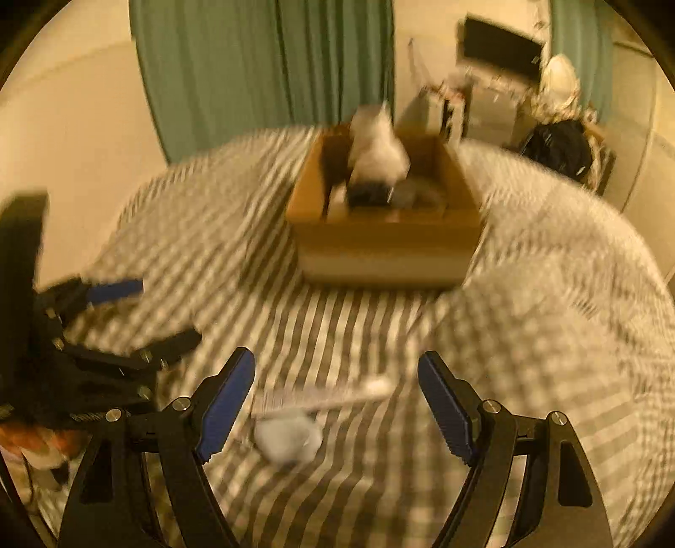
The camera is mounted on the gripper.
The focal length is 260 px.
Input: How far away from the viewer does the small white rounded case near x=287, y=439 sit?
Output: Maybe 17.4 cm.
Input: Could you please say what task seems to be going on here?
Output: Putting items into a box
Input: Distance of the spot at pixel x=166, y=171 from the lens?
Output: Estimated at 54.4 cm.
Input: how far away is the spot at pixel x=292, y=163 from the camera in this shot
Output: 44.9 cm or so.
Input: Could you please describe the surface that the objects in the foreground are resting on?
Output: They are resting on a bed with a checked cover.
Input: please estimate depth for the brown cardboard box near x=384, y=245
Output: Approximately 23.5 cm.
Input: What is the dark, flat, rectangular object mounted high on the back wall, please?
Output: A television or monitor screen
